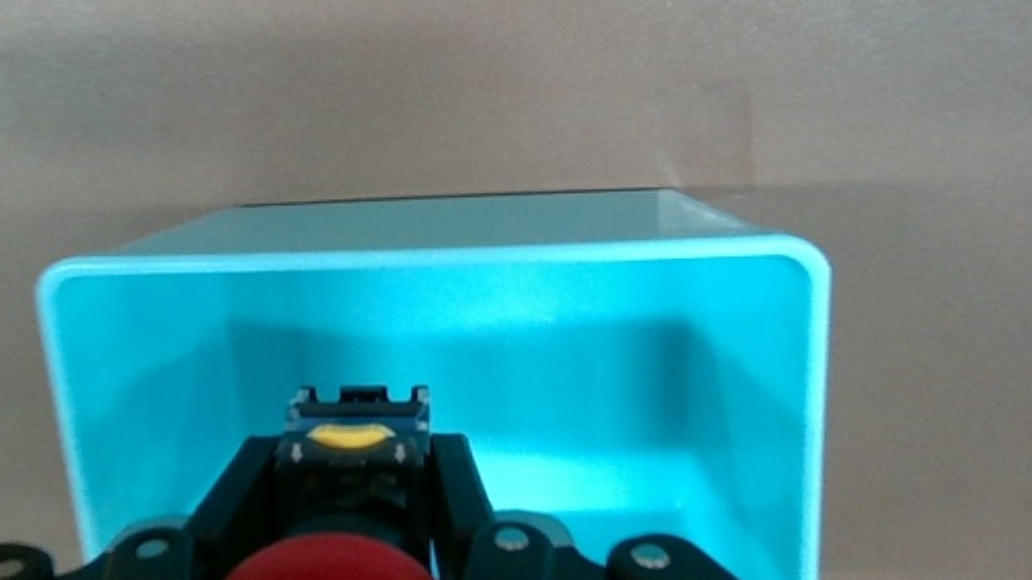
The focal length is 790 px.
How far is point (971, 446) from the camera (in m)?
0.210
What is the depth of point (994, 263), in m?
0.200
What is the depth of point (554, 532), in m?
0.203
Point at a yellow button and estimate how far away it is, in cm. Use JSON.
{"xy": [332, 436], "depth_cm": 14.6}
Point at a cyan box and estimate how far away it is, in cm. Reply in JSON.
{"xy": [623, 344], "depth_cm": 21.4}
